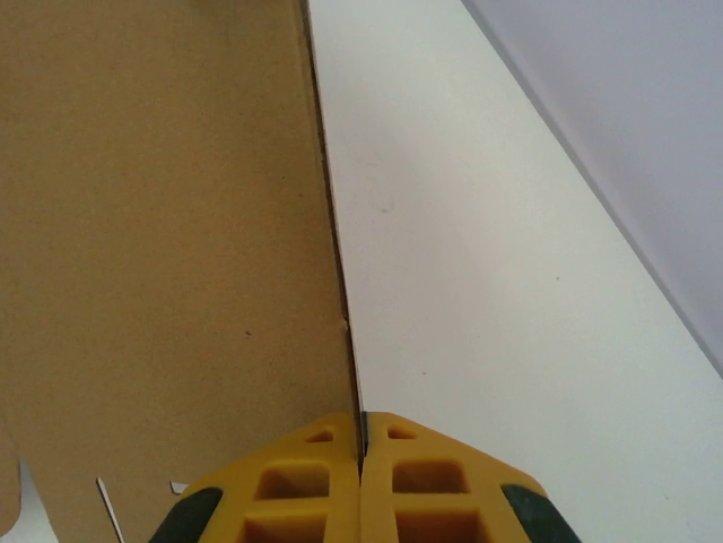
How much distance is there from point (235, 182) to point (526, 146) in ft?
1.26

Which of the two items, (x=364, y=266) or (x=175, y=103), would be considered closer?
(x=175, y=103)

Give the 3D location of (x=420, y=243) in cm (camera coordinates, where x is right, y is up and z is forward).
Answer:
(4.2, 2.0, 32.8)

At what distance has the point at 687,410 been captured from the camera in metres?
0.40

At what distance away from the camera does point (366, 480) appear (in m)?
0.07

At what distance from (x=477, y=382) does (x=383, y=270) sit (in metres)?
0.10

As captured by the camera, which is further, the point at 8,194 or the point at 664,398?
the point at 664,398

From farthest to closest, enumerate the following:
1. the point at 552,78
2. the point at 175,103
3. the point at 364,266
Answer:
the point at 552,78 → the point at 364,266 → the point at 175,103

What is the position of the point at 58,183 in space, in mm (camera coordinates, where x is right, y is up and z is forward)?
(-77, 22, 110)

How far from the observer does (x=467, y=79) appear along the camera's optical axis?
1.351 ft

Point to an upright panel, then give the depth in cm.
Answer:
(159,226), 10.5 cm

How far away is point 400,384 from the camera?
28.6cm

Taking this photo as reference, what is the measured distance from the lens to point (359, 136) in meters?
0.34

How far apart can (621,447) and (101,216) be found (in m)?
0.40

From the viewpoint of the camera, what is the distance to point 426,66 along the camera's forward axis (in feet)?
1.29

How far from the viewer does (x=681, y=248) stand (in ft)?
1.41

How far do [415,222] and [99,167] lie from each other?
24.9cm

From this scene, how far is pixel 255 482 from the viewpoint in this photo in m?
0.07
